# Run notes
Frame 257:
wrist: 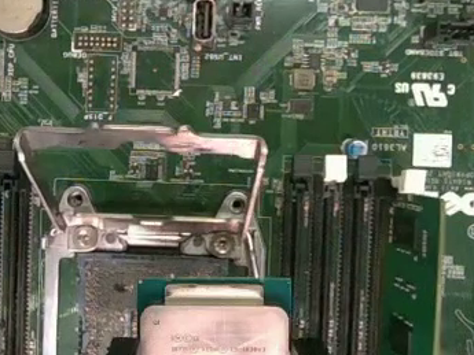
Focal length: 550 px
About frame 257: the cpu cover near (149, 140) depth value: 0.186 m
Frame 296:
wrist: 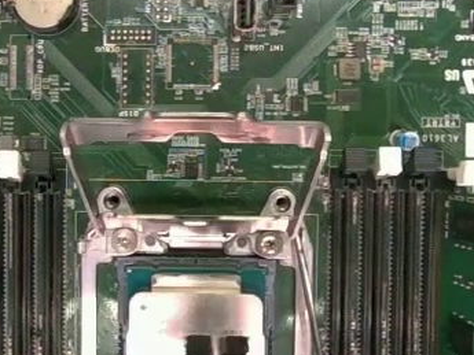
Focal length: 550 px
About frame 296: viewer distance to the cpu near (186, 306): 0.173 m
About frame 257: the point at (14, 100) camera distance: 0.182 m
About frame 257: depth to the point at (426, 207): 0.167 m
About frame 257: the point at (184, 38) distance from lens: 0.186 m
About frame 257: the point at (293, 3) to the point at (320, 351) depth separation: 0.040 m
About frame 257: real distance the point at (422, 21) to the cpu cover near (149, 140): 0.103 m
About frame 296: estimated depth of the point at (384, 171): 0.166 m
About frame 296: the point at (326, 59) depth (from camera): 0.180 m
